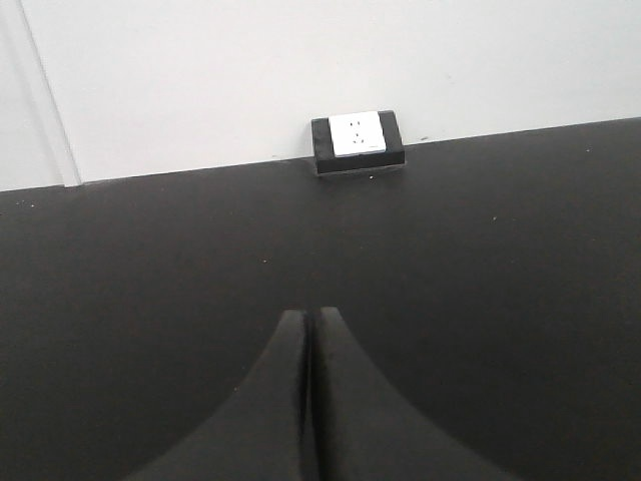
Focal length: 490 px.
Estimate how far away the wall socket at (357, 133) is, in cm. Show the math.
Actual span ≈ 8.5 cm
Edges: (331, 137), (382, 130)
Apparent span = √((382 - 331)² + (137 - 130)²) = 51 px
Depth = focal length · actual span / apparent span = 490 · 8.5 / 51 = 81.7 cm
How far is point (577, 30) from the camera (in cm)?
82.4
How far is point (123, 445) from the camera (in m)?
0.373
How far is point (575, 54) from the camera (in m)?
0.844
